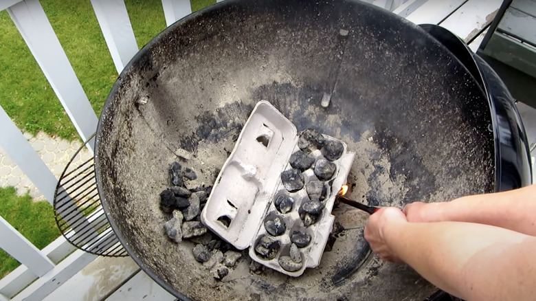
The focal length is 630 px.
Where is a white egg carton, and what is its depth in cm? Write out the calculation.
Position in the image: (265, 185)
Edges: (262, 100), (275, 269)
Span in the image = sqrt((275 - 262)**2 + (269 - 100)**2) = 169 px
Real span ~ 41.3 cm
Distance = focal length * real span / span in the image = 630 * 41.3 / 169 = 154.0 cm
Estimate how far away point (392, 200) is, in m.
1.513
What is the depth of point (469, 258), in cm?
99.3
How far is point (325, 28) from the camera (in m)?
1.549
